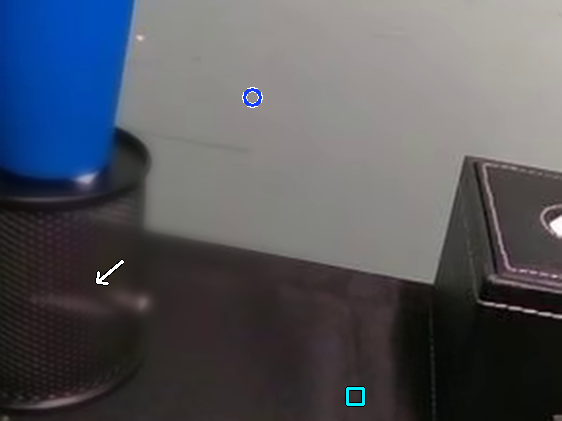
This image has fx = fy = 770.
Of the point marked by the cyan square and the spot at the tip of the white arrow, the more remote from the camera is the point marked by the cyan square.
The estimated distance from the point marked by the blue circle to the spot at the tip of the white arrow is 41.8 cm.
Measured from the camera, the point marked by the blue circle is 69.7 cm away.
